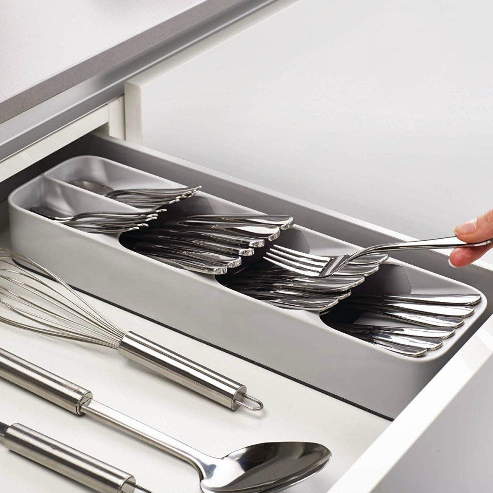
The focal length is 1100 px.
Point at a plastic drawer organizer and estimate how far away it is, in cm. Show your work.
Pixel: (223, 304)
Edge pixels: (12, 204), (433, 373)
Span in pixels = √((433 − 12)² + (373 − 204)²) = 454 px
True span ≈ 34.5 cm
Depth = focal length × true span ÷ span in pixels = 1100 × 34.5 ÷ 454 = 83.6 cm
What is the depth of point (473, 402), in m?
0.721
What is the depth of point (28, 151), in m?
0.906
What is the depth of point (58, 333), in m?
0.833
